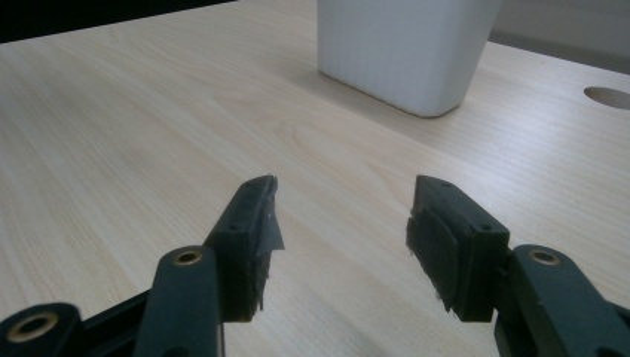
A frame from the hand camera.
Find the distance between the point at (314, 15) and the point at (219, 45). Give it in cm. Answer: 18 cm
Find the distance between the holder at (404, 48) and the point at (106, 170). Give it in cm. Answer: 23 cm
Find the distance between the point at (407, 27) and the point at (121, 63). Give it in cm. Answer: 29 cm
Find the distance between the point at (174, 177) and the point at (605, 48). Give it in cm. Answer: 170 cm
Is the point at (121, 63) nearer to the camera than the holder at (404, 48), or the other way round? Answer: the holder at (404, 48)
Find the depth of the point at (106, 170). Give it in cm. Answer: 21 cm
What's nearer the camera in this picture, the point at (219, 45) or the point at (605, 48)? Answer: the point at (219, 45)
